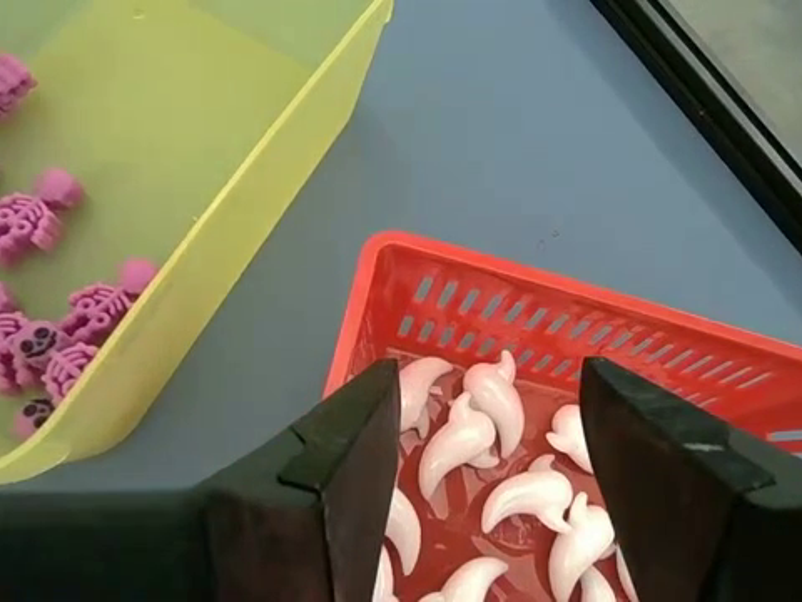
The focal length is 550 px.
**Question:** In a top-bottom mirrored copy of this photo, which side shows the pink trinket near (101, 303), right or left?
**Answer:** left

**Question:** Is the part of the yellow bin near (186, 107) lost if only the left half of the frame is kept?
**Answer:** no

**Question:** Right or left: which direction should I push the pink trinket to close its gap with the photo's centre line?
**Answer:** right

